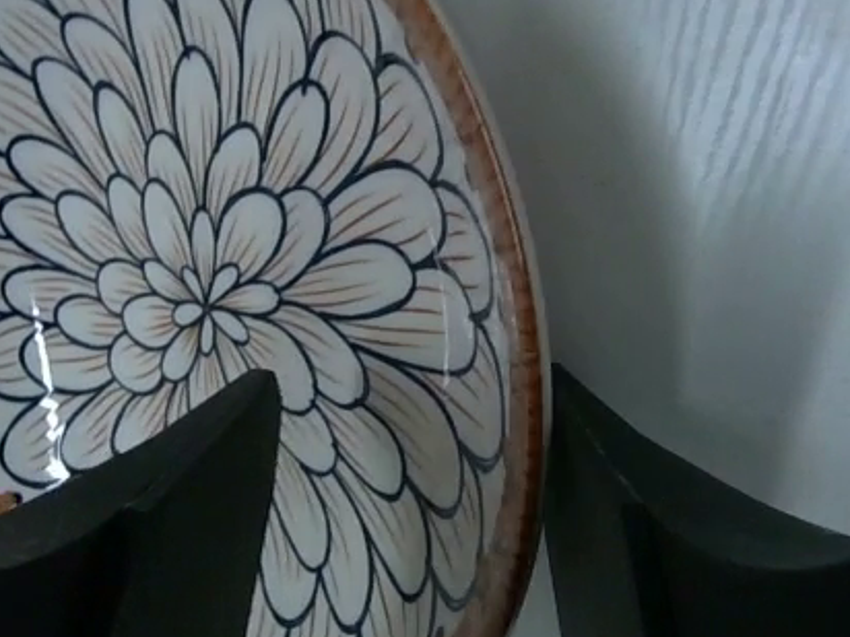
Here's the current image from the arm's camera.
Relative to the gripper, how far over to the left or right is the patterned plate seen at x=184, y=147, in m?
0.050 metres left.
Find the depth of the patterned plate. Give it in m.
0.182 metres.
